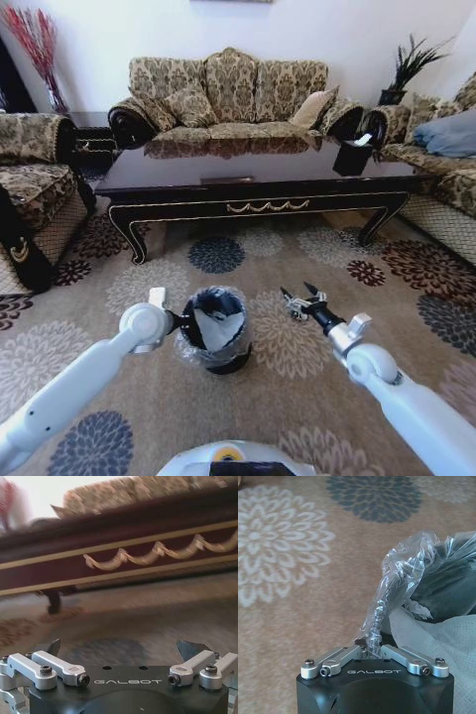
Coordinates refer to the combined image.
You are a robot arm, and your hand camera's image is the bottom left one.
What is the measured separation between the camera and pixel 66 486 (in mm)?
2718

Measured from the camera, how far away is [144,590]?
1.762 metres

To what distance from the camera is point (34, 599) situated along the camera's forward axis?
2151 mm

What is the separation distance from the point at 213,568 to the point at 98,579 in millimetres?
1303

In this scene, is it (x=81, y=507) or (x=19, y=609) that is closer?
(x=19, y=609)

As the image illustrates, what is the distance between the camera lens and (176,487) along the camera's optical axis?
2.243 m

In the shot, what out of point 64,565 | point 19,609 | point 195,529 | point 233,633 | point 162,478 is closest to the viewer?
point 195,529

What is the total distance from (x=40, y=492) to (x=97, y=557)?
2.451m

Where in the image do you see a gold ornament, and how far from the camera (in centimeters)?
[160, 551], 71.7 centimeters

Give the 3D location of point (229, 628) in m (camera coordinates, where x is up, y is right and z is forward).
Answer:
(-0.127, 0.427, 0.976)

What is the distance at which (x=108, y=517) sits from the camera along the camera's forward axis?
0.689 metres

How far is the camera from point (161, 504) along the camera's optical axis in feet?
2.146

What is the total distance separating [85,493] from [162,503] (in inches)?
77.82

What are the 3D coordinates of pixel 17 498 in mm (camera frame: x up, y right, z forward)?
(1148, -1213, 2847)

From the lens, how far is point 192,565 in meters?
0.718

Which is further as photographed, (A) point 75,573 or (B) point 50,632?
(B) point 50,632

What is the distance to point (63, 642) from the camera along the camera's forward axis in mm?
1122

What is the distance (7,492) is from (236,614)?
276.2 centimetres
